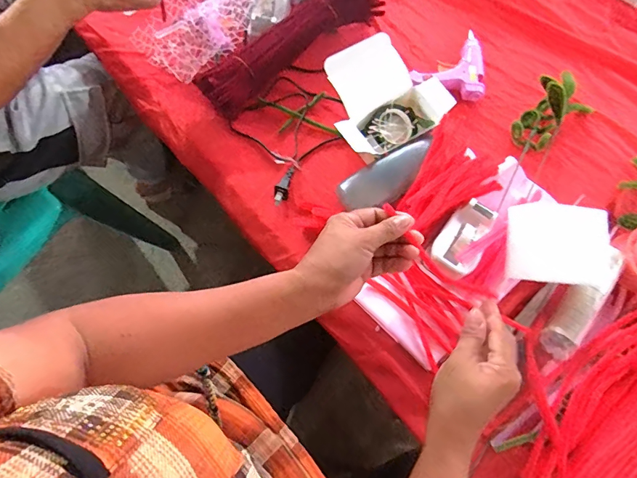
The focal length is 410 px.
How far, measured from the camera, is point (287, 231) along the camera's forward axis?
51.9 centimetres

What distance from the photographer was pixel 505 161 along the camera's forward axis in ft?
1.780

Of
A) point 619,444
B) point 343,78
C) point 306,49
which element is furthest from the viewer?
point 306,49

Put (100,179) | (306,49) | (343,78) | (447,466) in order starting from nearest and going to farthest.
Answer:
1. (447,466)
2. (343,78)
3. (306,49)
4. (100,179)

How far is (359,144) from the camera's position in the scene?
509 mm

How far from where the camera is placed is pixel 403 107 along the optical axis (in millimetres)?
564

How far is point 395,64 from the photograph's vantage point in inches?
21.31

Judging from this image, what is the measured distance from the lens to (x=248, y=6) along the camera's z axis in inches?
22.99

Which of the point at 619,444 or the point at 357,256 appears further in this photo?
the point at 619,444

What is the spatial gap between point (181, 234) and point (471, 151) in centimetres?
79.3

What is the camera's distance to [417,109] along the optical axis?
565 millimetres

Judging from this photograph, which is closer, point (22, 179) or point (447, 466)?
point (447, 466)

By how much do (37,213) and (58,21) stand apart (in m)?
0.320

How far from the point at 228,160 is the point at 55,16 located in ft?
0.810

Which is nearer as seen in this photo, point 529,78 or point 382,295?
point 382,295

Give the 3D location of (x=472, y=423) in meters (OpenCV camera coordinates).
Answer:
(0.129, 0.154, 0.341)

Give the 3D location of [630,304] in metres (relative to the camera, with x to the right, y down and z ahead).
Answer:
(0.383, 0.080, 0.500)

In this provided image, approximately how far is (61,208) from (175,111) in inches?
10.36

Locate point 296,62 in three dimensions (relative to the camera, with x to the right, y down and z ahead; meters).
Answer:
(-0.032, -0.262, 0.607)

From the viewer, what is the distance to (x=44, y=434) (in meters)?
0.188

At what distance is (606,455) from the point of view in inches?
16.55

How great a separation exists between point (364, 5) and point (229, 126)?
0.262m

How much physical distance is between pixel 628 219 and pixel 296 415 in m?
0.783
